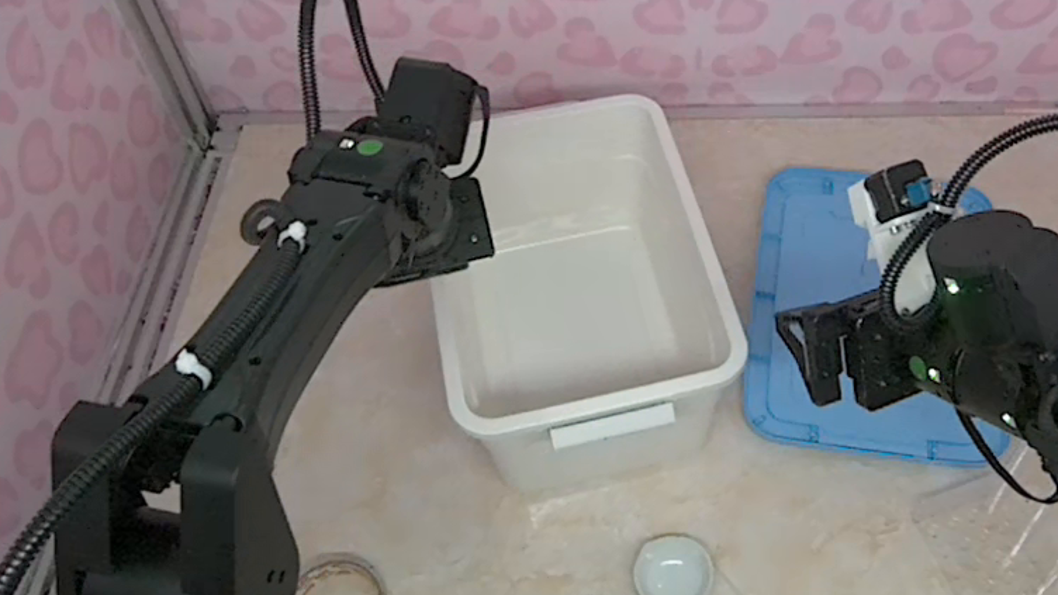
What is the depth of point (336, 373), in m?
1.024
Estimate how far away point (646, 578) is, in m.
0.869
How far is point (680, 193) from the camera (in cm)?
93.2
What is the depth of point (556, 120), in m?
0.995
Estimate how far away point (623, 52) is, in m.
1.205
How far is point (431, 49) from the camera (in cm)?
119.5
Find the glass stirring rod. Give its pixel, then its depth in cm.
(740, 592), 88.0 cm
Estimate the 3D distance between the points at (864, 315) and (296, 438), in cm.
58.3
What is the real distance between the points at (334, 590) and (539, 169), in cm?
41.7
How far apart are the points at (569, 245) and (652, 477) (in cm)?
26.4
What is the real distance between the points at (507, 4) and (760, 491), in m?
0.579
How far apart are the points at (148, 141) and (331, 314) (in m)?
0.713
